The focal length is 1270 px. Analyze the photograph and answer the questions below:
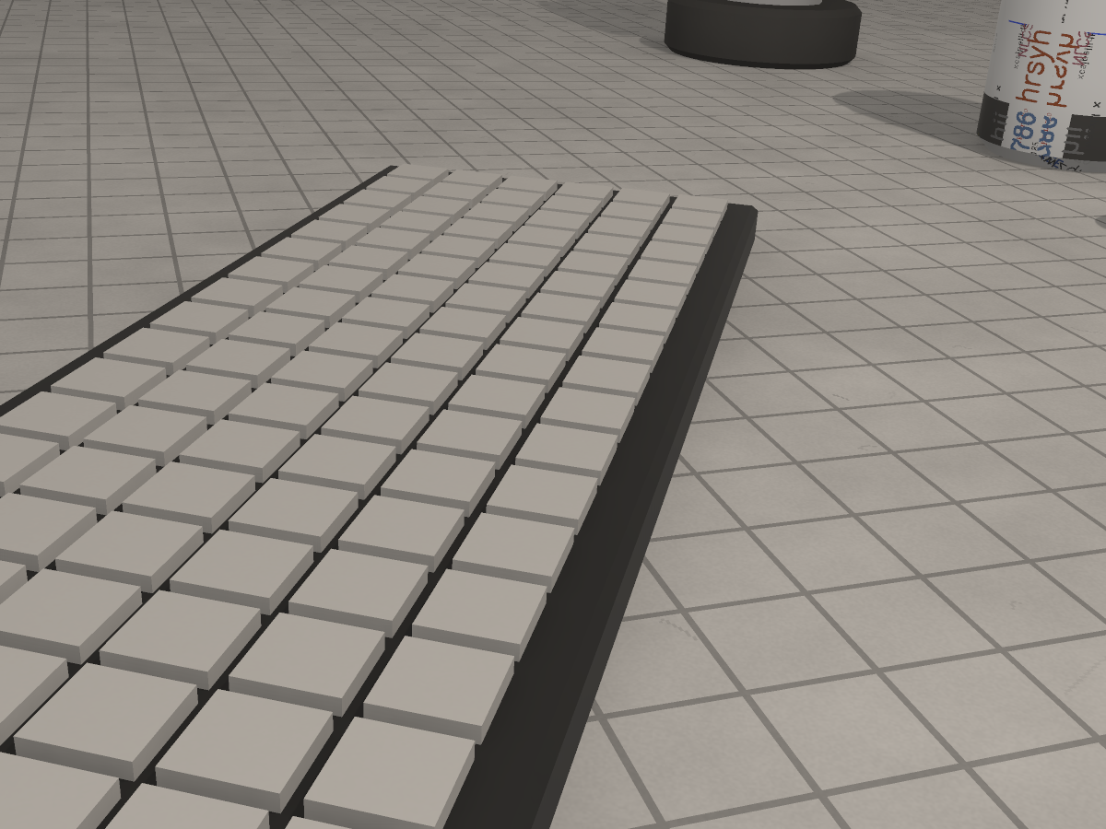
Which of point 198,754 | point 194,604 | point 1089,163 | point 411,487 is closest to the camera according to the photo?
point 198,754

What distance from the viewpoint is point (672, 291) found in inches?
12.80

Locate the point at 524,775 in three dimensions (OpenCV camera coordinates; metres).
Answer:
(-0.004, 0.045, 0.159)

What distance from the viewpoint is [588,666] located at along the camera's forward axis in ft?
0.602

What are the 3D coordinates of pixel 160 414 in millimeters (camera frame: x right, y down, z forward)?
(-74, 0, 242)

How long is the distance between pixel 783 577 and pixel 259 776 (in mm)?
113

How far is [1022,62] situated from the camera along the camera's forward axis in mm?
554

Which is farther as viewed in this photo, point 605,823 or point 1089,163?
point 1089,163

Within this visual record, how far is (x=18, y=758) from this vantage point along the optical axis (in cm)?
15.2

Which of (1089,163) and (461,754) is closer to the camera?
(461,754)

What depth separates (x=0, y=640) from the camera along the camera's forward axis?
0.579ft

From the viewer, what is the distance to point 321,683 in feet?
0.554

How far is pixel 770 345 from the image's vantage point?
0.341 meters

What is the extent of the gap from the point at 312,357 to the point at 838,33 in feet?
1.968

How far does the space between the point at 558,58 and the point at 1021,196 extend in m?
0.344

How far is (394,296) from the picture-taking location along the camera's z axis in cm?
31.1

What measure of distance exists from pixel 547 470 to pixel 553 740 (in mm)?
71

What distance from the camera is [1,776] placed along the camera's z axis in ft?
0.490

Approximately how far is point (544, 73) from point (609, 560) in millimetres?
557

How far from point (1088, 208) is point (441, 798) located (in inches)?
17.04

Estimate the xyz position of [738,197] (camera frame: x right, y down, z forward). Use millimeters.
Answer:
(71, -83, 486)

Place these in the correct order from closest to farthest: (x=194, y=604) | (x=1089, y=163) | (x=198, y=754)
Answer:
(x=198, y=754)
(x=194, y=604)
(x=1089, y=163)
